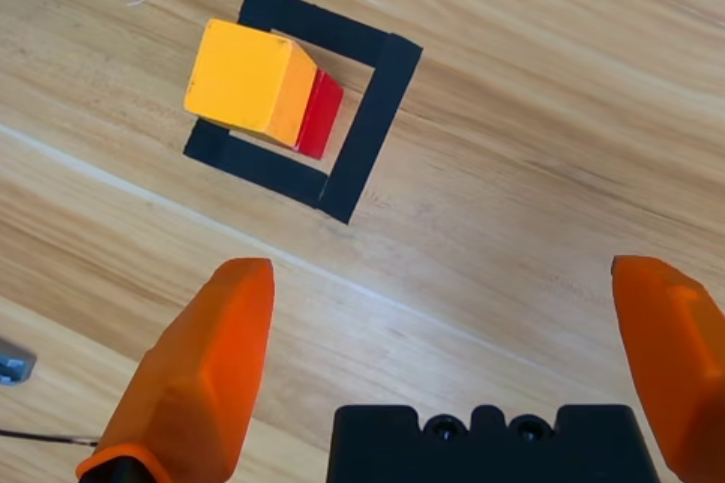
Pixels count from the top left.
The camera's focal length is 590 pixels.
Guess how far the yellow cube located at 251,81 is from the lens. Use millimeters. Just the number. 239
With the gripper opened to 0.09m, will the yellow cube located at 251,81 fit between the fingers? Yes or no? Yes
